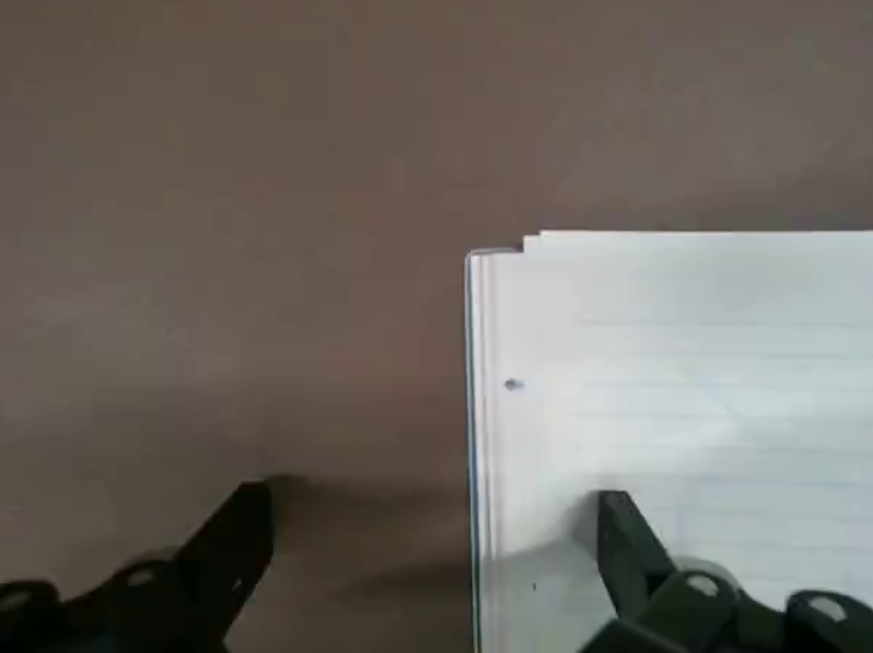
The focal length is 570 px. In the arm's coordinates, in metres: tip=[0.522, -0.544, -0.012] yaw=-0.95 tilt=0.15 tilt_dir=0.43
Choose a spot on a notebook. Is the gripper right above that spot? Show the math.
Notebook: at (734, 378)
Spot straight below the gripper: (437, 495)
Offset right in the image ~ 0.077 m
Offset up in the image ~ 0.034 m
Image right, in the arm's axes = (cos(yaw), sin(yaw)) = (cos(-0.95), sin(-0.95)) = (0.582, -0.813)
Image up, in the arm's axes = (-sin(yaw), cos(yaw)) = (0.813, 0.582)
Move = offset right * image right + offset up * image up = 0.077 * (0.582, -0.813) + 0.034 * (0.813, 0.582) = (0.072, -0.043) m
Goal = tip + move = (0.522, -0.544) + (0.072, -0.043) = (0.594, -0.587) m
Distance to move = sqrt(0.072**2 + (-0.043)**2) = 0.084 m
Lined up (within 0.02 m)? 0.084 >= 0.02, so no
